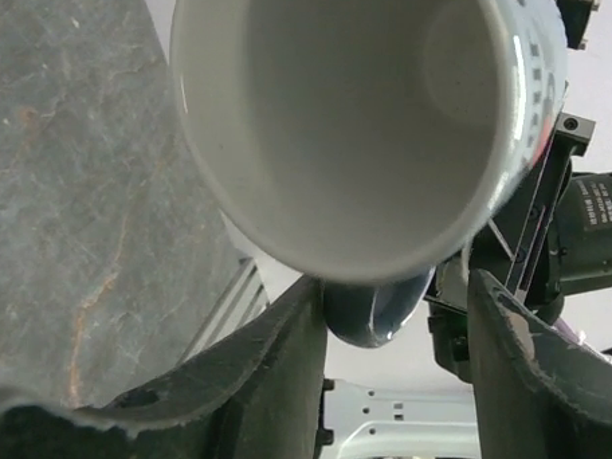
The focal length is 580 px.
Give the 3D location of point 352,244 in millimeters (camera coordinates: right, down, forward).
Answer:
(9, 3, 112)

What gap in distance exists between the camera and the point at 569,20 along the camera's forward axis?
9.40 inches

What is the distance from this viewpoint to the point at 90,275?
0.508m

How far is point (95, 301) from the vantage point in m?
0.508

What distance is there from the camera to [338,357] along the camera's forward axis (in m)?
0.866

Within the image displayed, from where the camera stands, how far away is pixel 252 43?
11.7 centimetres

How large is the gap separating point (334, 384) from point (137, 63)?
1.277 feet

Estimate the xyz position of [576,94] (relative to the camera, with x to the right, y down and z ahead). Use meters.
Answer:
(0.320, -0.160, 0.640)

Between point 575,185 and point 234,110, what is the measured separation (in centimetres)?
22.8

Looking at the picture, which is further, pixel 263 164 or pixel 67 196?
pixel 67 196

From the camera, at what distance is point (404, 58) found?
0.142 meters

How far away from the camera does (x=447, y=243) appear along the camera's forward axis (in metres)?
0.093

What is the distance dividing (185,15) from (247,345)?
0.191 ft

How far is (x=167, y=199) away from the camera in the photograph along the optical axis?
644 millimetres

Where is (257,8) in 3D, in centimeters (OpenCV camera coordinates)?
(-0.9, -4.3, 11.4)

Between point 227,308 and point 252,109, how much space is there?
0.627 meters

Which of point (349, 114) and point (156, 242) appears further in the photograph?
point (156, 242)

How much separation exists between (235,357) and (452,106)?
0.290 feet

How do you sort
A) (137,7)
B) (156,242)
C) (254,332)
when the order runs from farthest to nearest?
1. (137,7)
2. (156,242)
3. (254,332)

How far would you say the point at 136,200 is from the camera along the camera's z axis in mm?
589

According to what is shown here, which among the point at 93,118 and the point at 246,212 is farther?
the point at 93,118

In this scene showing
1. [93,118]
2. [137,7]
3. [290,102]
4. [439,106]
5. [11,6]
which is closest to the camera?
[290,102]

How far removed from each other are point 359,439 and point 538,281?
0.253 meters
